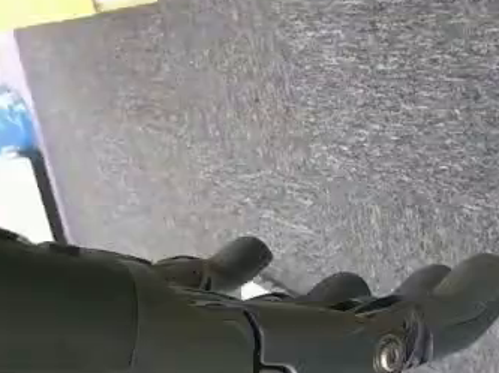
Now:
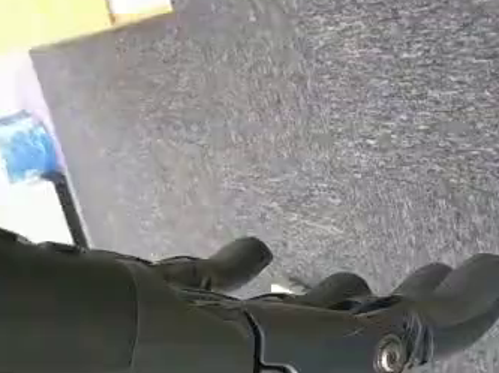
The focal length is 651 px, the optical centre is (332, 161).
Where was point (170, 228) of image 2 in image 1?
[144, 214]
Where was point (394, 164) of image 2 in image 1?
[365, 171]
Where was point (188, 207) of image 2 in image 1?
[163, 196]
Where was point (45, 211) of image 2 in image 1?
[22, 190]
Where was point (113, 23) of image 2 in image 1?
[97, 10]
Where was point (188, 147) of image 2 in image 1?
[165, 137]
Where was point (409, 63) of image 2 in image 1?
[385, 75]
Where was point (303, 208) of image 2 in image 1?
[276, 206]
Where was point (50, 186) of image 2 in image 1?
[26, 162]
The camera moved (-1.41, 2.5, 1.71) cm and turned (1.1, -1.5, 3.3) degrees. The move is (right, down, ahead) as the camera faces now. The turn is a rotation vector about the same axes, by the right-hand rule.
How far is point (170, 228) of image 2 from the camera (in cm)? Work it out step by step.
Same point in image 1: (144, 214)
Lens distortion: small
Without the rotation = (144, 214) rotated by (-1.1, 1.5, -3.3) degrees = (166, 236)
Shift in y = 236 - 228 = 8 px, too small to triangulate
Depth by eye ≈ 165.7 cm
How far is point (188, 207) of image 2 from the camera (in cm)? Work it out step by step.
Same point in image 1: (163, 196)
Lens distortion: small
Without the rotation = (163, 196) rotated by (-1.1, 1.5, -3.3) degrees = (183, 217)
Shift in y = 217 - 207 = 10 px
Pixels from centre = 217 - 161 = 56 px
Depth = (focal length * move down - pixels from centre * move ahead) / shift = (651 * 2.5 - 56 * 1.71) / 10 = (1627.5 - 95.76) / 10 = 1531.74 / 10 = 153.2 cm
